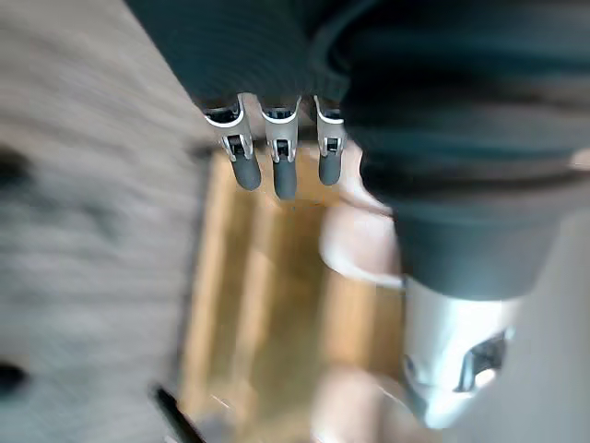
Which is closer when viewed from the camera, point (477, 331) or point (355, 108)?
point (355, 108)

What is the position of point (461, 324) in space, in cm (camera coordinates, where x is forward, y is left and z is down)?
(8.6, -5.0, 3.0)

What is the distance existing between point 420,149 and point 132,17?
2.155ft

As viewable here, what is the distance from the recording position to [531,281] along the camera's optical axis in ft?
0.247

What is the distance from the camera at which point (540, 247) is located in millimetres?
69

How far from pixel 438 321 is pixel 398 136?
6.5 cm

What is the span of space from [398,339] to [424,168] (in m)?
0.480

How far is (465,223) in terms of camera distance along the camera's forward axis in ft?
0.210

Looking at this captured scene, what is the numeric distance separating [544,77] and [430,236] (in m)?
0.041

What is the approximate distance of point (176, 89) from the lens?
56.6cm

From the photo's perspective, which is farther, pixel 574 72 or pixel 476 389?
pixel 476 389

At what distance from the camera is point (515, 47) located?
37mm

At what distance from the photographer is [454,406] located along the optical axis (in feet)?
0.346

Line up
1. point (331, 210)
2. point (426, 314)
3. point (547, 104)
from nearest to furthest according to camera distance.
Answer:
point (547, 104) < point (426, 314) < point (331, 210)

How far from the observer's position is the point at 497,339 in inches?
3.63

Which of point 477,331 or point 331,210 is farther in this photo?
point 331,210

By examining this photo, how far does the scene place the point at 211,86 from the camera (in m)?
0.059

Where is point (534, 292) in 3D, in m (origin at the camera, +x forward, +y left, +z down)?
(0.357, -0.301, 0.083)

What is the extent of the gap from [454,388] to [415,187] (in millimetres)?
82

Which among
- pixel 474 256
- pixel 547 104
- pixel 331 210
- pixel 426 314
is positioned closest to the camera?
pixel 547 104

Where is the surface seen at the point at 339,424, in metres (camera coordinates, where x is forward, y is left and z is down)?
(0.306, -0.042, 0.217)

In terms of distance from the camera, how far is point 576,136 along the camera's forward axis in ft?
0.212
